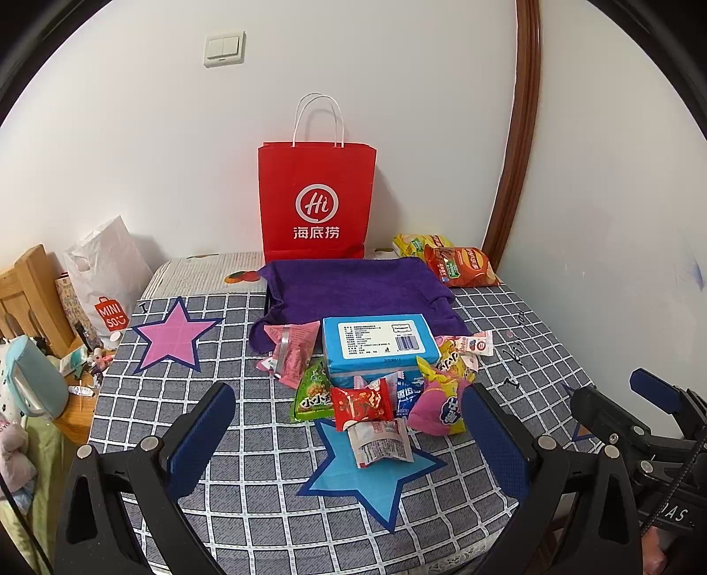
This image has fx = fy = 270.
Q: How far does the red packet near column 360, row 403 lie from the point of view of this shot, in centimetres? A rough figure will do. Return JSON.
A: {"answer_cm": 31}
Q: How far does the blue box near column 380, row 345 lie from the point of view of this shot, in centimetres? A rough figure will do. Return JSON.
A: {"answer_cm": 36}
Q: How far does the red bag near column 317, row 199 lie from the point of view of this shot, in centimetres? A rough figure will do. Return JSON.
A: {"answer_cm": 50}
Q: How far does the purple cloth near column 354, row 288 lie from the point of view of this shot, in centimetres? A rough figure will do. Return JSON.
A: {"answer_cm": 55}
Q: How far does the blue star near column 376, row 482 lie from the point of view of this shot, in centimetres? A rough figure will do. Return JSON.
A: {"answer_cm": 26}
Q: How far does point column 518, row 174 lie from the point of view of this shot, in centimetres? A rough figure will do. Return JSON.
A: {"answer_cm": 63}
